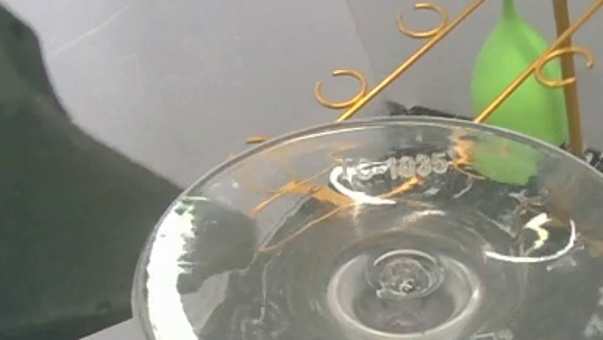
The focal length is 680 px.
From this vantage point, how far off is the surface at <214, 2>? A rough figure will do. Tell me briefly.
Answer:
79 cm.
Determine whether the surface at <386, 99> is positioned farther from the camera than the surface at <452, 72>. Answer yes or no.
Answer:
Yes.
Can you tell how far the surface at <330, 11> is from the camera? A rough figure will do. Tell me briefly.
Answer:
Estimated at 91 cm.
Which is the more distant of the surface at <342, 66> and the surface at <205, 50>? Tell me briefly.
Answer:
Farther: the surface at <342, 66>
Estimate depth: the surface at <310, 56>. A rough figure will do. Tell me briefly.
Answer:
About 90 cm from the camera.
